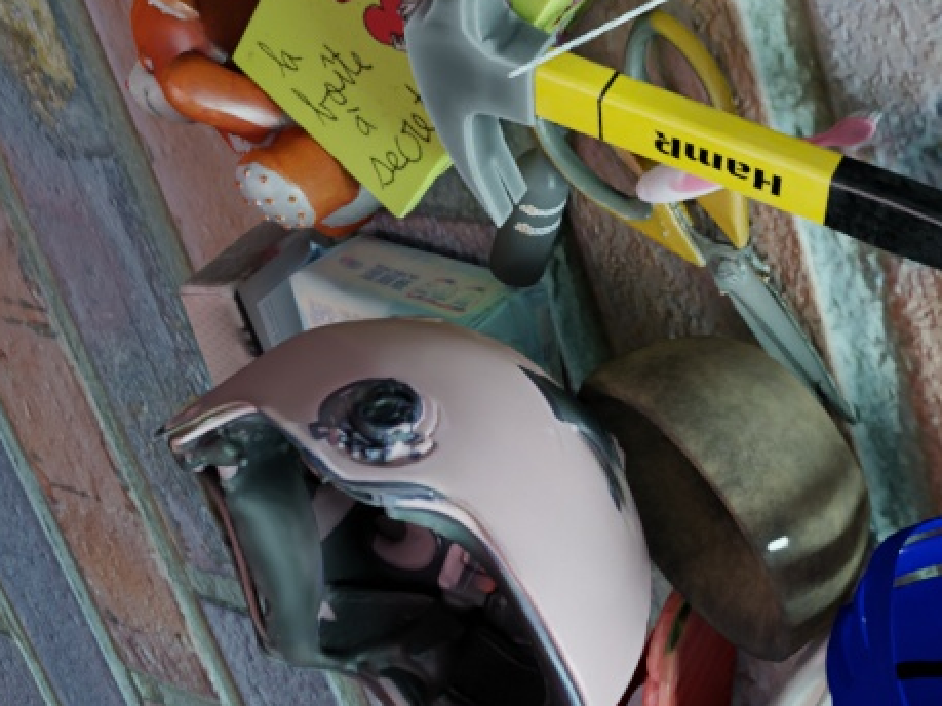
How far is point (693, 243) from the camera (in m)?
0.87
